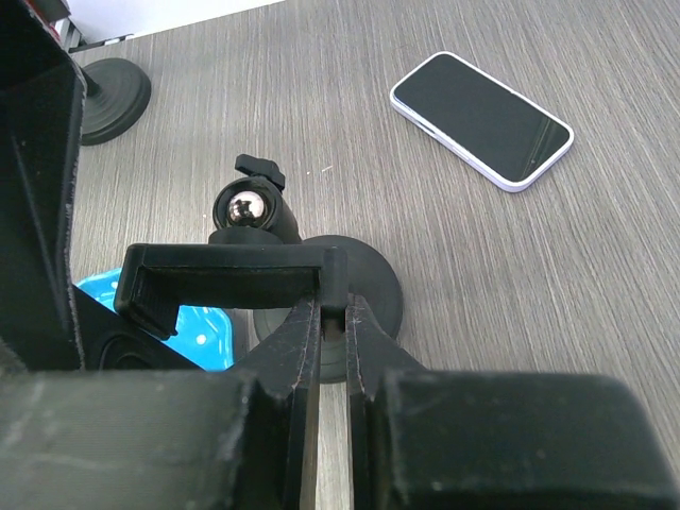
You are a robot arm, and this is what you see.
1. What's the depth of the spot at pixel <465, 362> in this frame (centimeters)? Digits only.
28.8
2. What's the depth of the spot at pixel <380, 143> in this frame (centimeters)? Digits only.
37.2
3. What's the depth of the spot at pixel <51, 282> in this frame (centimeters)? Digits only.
7.6
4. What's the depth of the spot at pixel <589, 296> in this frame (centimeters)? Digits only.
28.9
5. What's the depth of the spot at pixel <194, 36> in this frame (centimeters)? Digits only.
48.2
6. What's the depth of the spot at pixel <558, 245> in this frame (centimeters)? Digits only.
30.7
